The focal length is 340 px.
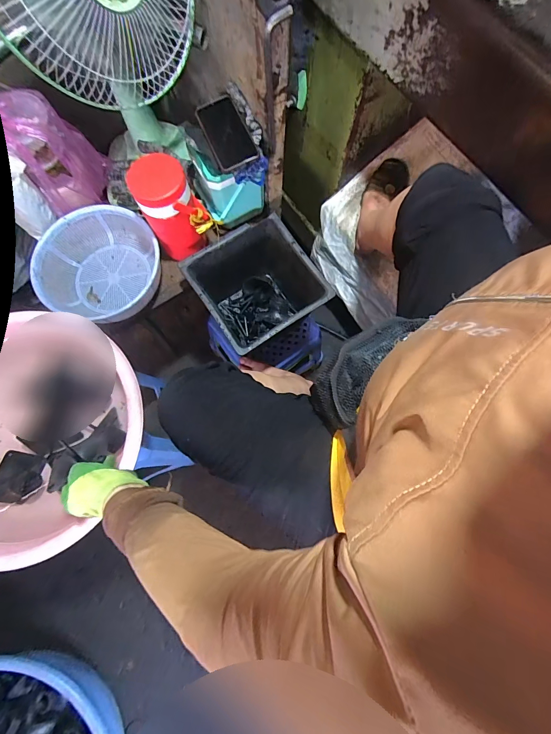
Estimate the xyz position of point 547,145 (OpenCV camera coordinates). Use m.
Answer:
(0.362, -0.295, 0.448)

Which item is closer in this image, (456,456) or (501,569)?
(501,569)

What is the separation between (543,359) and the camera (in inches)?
5.86

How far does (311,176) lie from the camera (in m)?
1.03

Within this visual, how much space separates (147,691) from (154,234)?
135.5 centimetres

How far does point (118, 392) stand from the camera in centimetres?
71.8

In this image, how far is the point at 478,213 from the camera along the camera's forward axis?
453 millimetres

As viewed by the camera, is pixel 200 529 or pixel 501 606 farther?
pixel 200 529

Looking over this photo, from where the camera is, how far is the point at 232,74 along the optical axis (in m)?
0.67

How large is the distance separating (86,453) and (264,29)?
0.72 meters

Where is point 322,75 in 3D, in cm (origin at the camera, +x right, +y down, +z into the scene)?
(10.6, -66.6, 76.9)

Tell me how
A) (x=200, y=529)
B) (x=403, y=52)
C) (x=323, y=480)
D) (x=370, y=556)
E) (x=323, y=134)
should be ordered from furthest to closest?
1. (x=323, y=134)
2. (x=403, y=52)
3. (x=323, y=480)
4. (x=200, y=529)
5. (x=370, y=556)

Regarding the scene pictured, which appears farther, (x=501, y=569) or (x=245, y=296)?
(x=245, y=296)

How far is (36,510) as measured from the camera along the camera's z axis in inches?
25.95

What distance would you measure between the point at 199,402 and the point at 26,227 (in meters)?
0.70

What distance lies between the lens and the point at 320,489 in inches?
17.08

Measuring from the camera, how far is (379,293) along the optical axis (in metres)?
0.93

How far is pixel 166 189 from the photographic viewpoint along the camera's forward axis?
2.061 feet

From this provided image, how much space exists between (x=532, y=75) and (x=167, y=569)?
2.379 ft

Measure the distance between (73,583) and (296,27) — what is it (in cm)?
150.8

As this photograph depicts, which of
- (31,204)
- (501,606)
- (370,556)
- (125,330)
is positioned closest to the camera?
(501,606)

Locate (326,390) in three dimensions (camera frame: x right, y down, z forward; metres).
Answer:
(0.068, 0.032, 0.445)

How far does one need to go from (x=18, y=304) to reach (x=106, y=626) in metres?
1.12
